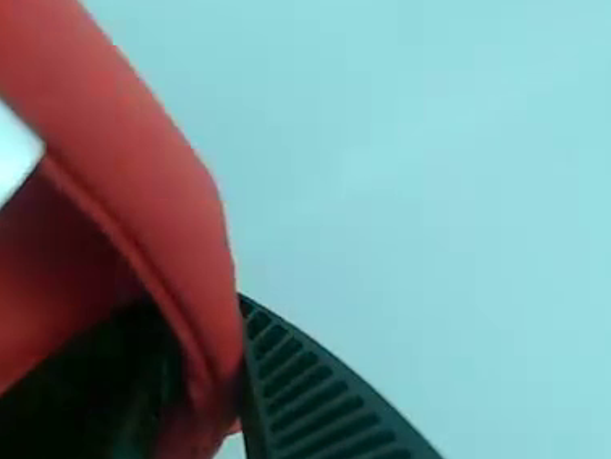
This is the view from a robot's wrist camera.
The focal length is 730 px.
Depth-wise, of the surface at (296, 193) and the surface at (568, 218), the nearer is the surface at (568, 218).
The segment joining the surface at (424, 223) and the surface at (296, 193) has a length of fifteen centimetres.
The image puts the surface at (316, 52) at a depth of sixty centimetres.
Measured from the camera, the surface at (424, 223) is sixty-three centimetres away.
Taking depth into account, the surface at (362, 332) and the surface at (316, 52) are twenty-four centimetres apart.
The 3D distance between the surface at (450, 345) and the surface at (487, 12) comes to twenty-seven centimetres.
